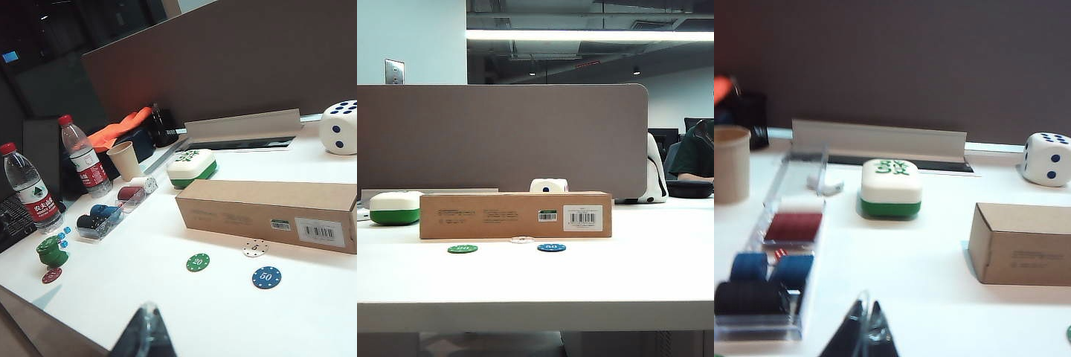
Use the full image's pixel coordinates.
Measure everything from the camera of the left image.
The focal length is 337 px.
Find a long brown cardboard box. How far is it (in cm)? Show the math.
Location: (271, 212)
Opposite edges: (270, 241), (273, 181)
Span in pixels = √((273 − 270)² + (241 − 181)²) = 60 px
Actual span ≈ 9.0 cm
Depth = focal length × actual span ÷ span in pixels = 337 × 9.0 ÷ 60 = 50.5 cm
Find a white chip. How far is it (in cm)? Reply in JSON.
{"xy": [256, 247], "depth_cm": 50.8}
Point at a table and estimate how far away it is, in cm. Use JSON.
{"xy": [354, 313], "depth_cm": 36.4}
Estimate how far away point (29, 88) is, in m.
3.004
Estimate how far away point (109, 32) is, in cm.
349.9
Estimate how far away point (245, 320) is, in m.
0.405
